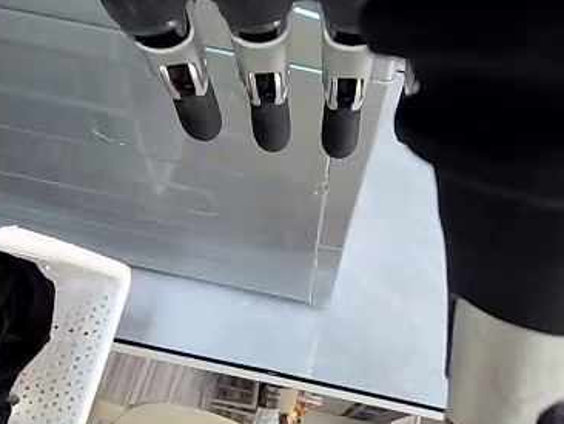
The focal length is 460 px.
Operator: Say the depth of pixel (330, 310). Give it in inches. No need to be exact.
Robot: 28
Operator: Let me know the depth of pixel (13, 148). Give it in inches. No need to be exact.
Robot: 17
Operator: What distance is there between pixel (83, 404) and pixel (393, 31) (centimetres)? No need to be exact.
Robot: 52
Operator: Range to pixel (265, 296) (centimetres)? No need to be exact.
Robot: 71
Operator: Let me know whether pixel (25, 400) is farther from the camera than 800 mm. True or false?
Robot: false
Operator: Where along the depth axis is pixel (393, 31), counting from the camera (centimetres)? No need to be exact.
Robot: 6
